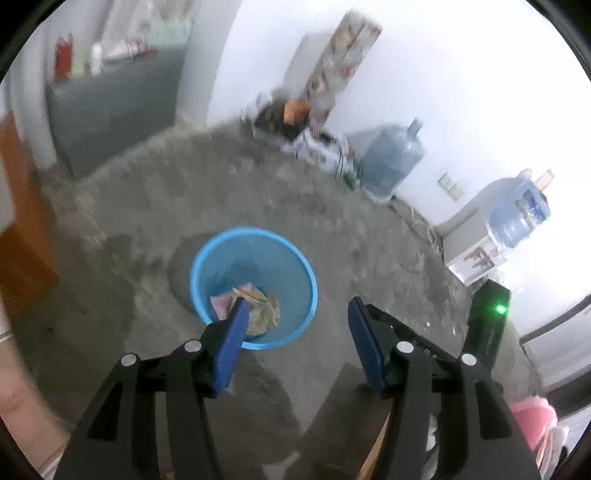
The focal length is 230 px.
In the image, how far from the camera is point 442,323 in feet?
2.92

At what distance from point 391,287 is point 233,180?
2.506 feet

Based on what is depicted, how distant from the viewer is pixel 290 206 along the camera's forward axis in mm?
874

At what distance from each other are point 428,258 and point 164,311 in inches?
48.22

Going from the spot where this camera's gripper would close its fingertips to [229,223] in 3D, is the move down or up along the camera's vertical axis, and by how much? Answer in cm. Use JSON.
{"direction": "up", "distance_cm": 11.8}

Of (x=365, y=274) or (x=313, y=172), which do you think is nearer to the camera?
(x=365, y=274)

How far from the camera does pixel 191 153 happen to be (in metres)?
0.82

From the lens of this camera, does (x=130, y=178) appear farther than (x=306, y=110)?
No

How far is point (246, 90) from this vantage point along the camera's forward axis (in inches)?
38.20

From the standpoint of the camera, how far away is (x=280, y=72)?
1048mm

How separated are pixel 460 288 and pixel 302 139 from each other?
1.24 m

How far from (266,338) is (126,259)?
451 mm

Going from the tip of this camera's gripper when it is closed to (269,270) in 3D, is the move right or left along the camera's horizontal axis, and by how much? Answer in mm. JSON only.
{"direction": "left", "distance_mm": 61}

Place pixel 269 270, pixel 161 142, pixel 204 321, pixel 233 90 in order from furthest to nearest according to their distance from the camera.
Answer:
pixel 233 90
pixel 161 142
pixel 269 270
pixel 204 321

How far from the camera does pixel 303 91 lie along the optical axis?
1000 mm

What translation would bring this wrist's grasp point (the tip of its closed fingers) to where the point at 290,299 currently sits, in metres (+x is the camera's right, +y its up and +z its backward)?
(-0.012, -0.080, -0.380)

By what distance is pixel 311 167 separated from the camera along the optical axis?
3.526 feet

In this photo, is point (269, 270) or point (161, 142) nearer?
point (269, 270)

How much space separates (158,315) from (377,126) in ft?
4.23

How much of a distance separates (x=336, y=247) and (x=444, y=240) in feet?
2.90

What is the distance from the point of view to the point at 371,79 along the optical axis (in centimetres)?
88.5

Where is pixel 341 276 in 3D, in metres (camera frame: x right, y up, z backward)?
(0.162, -0.096, -0.791)

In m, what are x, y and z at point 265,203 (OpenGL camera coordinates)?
(-0.110, 0.171, -0.829)

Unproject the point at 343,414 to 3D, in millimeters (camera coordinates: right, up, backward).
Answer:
(143, -488, -532)

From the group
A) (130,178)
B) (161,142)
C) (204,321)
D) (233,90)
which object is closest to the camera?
(204,321)

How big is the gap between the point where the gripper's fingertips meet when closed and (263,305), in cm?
41.7

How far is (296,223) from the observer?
0.84m
